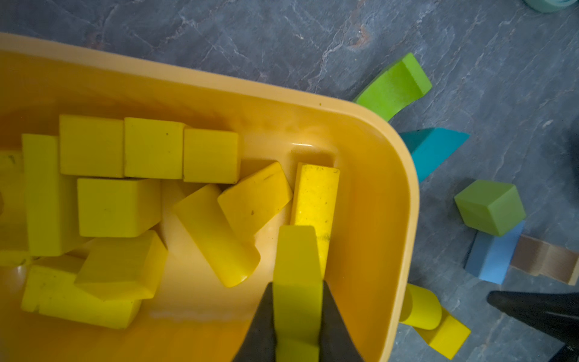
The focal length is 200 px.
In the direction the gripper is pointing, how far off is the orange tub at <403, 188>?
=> About 28 mm.
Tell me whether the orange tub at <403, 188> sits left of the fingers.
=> Nope.
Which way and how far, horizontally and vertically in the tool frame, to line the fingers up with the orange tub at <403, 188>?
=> Right: 57 mm / up: 37 mm.
